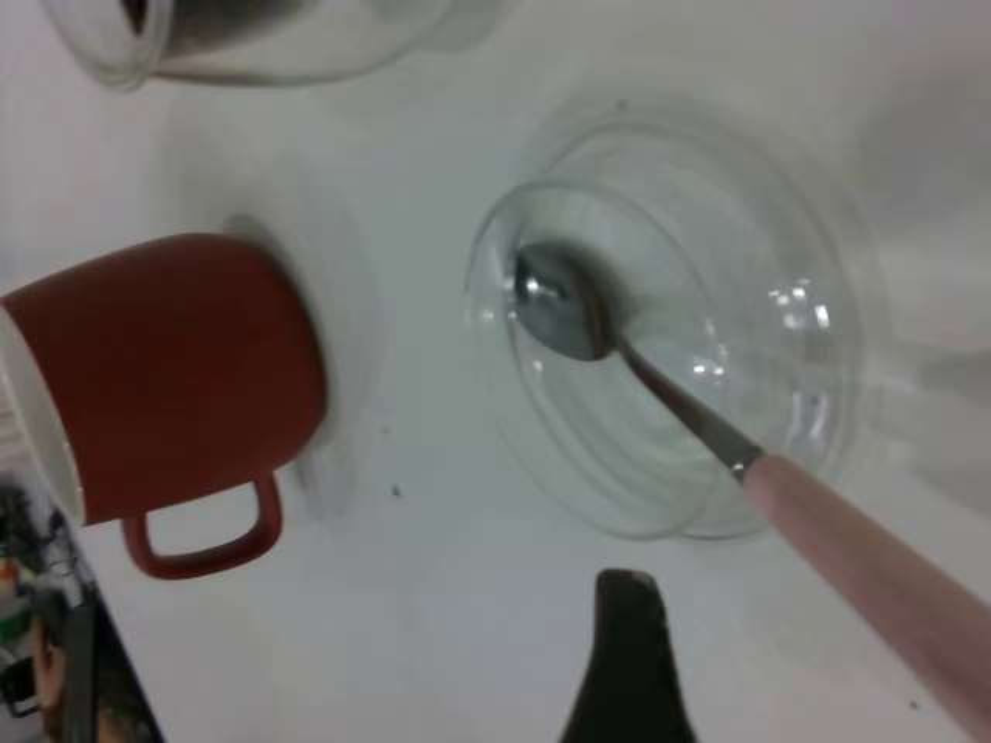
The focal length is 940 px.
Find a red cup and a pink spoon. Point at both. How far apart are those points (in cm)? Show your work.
Red cup: pixel (172, 373), depth ≈ 29.7 cm
Pink spoon: pixel (682, 403), depth ≈ 19.1 cm
Offset across the image ≈ 13.8 cm
Depth offset = 29.7 - 19.1 = 10.6 cm
Distance = √(offset across the image² + depth offset²) = √(13.8² + 10.6²) = 17.4 cm
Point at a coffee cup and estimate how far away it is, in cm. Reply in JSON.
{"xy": [250, 37], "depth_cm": 18.3}
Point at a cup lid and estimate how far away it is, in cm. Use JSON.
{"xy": [774, 310], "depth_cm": 17.3}
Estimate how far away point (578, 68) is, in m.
0.19
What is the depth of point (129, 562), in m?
0.74
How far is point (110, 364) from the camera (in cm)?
28.8
